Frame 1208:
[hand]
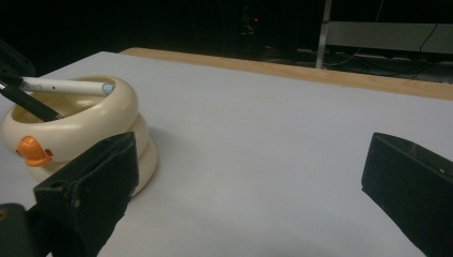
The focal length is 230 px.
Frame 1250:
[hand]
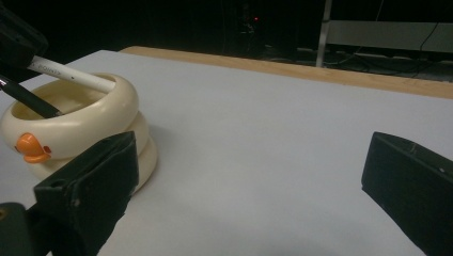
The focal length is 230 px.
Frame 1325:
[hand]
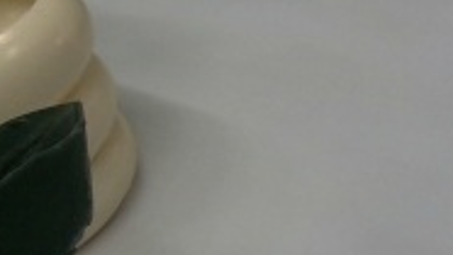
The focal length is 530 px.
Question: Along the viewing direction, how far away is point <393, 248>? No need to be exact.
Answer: 21 centimeters, roughly.

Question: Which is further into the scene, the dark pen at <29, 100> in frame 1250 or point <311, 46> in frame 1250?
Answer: The more distant is point <311, 46> in frame 1250.

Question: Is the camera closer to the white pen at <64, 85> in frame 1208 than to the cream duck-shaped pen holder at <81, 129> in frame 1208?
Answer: nope

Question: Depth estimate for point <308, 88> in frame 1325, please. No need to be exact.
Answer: Point <308, 88> in frame 1325 sits about 29 centimeters away.

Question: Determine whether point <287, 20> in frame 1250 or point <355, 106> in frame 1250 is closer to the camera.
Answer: It's point <355, 106> in frame 1250.

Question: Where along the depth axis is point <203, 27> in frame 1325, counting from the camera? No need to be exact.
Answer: Somewhere near 36 centimeters.

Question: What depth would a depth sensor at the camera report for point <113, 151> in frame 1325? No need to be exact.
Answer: I'd estimate 23 centimeters.

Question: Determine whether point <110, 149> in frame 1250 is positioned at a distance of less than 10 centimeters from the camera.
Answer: yep

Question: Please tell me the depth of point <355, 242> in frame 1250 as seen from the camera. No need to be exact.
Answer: Close to 17 centimeters.

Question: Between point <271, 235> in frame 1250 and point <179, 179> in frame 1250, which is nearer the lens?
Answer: Going with point <271, 235> in frame 1250.

